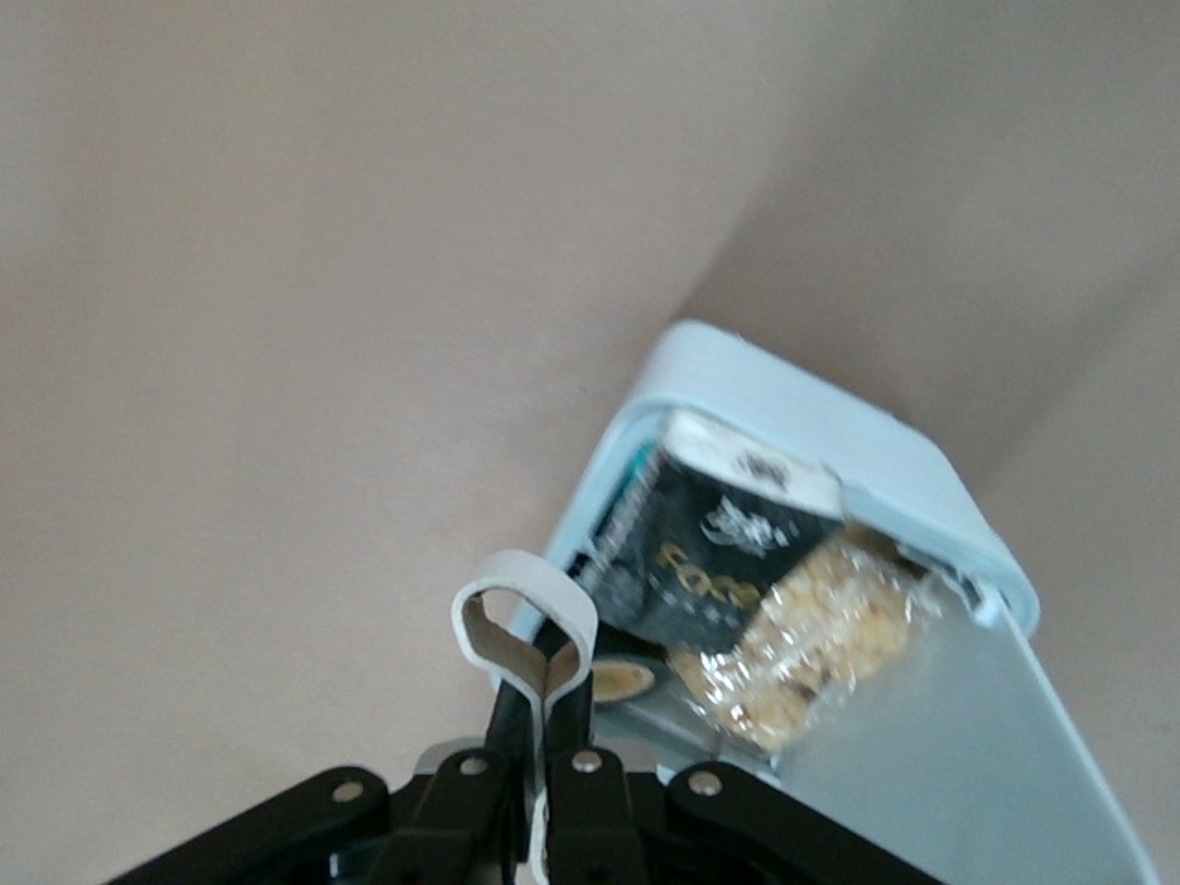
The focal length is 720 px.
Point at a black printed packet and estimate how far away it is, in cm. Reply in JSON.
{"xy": [710, 542], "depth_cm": 20.0}
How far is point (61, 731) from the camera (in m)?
0.51
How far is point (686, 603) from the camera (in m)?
0.21
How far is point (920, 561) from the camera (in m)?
0.22
